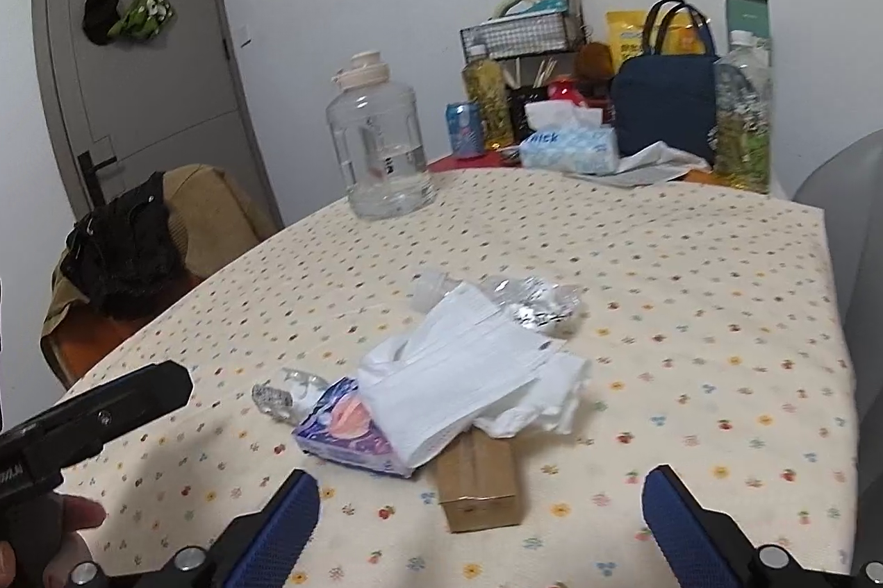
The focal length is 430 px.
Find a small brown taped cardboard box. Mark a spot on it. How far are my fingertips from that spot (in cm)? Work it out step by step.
Where the fingertips would meet: pixel (481, 468), depth ≈ 12.9 cm
Small brown taped cardboard box: pixel (472, 471), depth ≈ 17.2 cm
Ahead = object depth − fingertip depth = 17.2 − 12.9 = 4.3 cm
Right of the fingertips ≈ -0.3 cm
Down from the fingertips ≈ 1.3 cm
Distance = √(ahead² + right² + down²) = √(4.3² + (-0.3)² + 1.3²) = 4.5 cm
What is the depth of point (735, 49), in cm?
38.0
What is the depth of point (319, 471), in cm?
21.6
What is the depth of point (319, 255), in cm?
47.1
